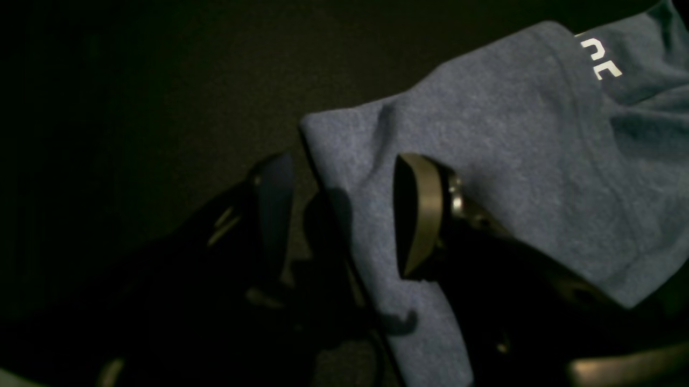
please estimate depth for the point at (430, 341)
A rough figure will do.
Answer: 18 cm.
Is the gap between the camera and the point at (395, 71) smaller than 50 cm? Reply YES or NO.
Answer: YES.
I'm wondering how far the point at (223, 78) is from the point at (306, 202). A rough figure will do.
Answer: 12 cm.
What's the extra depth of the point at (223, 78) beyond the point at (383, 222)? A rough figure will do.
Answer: 4 cm.
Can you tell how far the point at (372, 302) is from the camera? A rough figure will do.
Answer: 19 cm.
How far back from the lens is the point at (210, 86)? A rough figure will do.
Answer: 23 cm.
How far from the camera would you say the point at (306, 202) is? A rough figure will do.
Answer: 21 cm.
